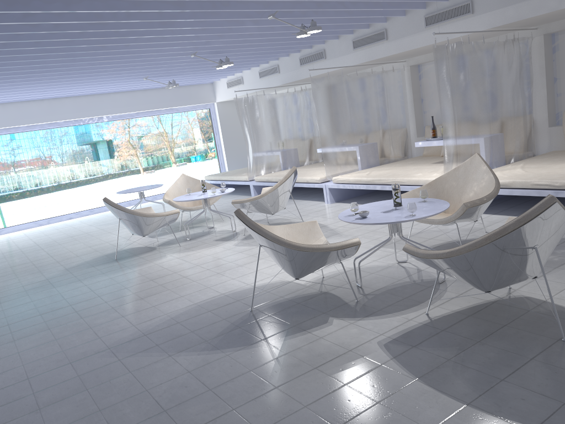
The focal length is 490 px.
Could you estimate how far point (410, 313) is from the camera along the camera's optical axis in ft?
10.2

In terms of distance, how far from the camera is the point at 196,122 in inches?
526

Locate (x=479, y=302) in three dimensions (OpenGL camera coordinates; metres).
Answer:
(1.25, -0.57, -3.11)

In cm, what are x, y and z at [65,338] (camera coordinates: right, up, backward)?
(-159, -93, -360)

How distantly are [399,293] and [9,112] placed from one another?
28.8 ft

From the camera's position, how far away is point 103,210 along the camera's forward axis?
10.5 m

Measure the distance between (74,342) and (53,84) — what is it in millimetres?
5989

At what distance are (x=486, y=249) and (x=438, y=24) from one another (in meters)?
4.69

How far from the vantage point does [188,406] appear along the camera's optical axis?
244cm

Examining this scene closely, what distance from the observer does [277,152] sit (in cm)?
943

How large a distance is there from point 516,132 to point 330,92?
262cm

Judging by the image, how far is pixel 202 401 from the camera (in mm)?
2457

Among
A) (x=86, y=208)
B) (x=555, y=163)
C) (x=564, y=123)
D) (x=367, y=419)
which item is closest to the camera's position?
(x=367, y=419)

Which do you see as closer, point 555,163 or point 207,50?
point 555,163

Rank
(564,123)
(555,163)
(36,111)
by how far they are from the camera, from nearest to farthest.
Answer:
(555,163) → (564,123) → (36,111)

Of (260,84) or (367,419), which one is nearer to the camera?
(367,419)

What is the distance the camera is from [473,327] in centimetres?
279

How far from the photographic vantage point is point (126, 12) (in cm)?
462

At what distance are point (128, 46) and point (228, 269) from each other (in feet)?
10.5

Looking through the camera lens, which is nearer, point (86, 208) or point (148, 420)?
point (148, 420)

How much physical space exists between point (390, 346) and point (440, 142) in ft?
14.2

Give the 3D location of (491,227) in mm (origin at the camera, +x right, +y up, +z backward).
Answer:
(2037, -148, -4760)

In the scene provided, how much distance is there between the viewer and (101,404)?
2578 mm
